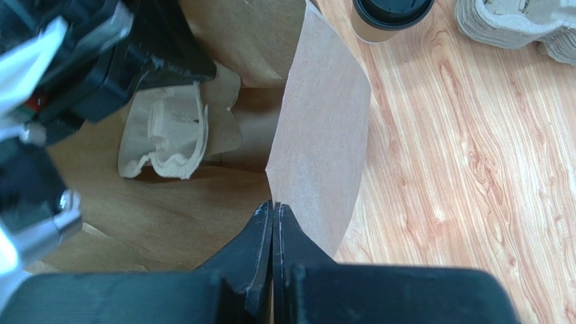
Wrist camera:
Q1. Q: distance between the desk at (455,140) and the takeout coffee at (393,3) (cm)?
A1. 20.8

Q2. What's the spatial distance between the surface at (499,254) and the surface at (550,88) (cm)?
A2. 23.4

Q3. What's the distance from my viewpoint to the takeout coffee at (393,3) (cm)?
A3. 36.9

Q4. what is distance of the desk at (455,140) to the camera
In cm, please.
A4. 47.3

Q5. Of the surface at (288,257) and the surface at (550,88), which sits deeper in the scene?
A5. surface at (550,88)

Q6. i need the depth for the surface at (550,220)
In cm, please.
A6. 47.3

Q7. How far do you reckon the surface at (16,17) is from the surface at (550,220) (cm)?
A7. 58.9

